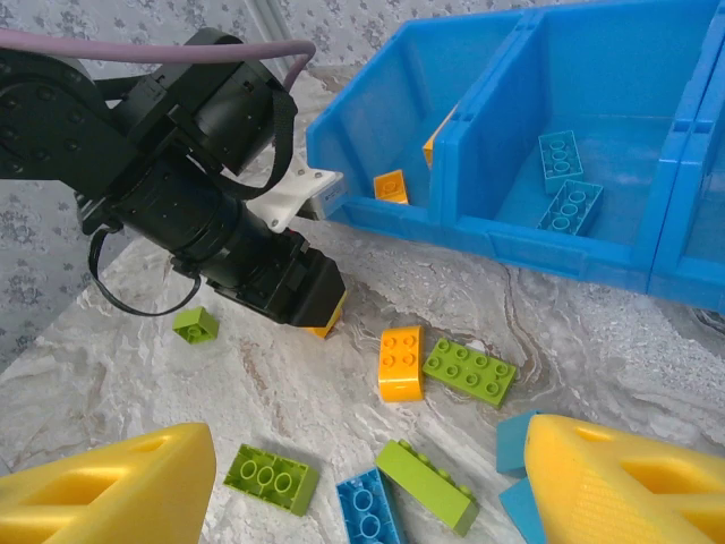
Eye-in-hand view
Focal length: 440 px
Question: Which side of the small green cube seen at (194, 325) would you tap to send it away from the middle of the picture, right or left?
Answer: Right.

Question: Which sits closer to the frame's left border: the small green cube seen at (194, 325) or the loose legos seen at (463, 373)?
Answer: The small green cube.

